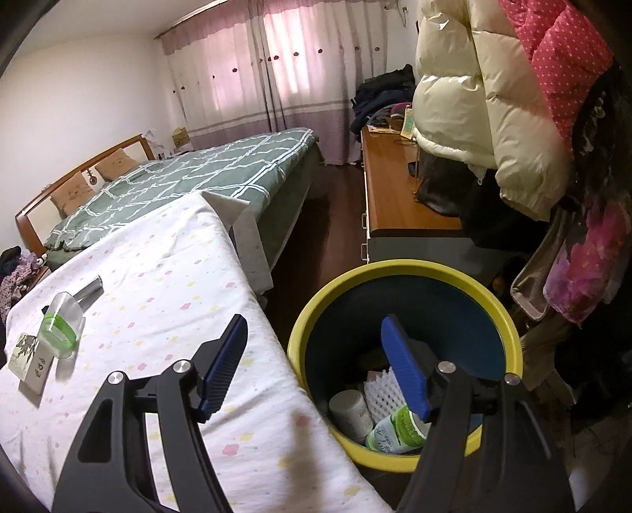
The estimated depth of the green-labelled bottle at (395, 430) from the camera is 18 centimetres.
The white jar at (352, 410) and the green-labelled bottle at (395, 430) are 8 centimetres apart.
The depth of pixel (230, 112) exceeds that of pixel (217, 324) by 235 centimetres.
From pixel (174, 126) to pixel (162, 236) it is 351 centimetres.
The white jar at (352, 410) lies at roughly 26 centimetres from the camera.
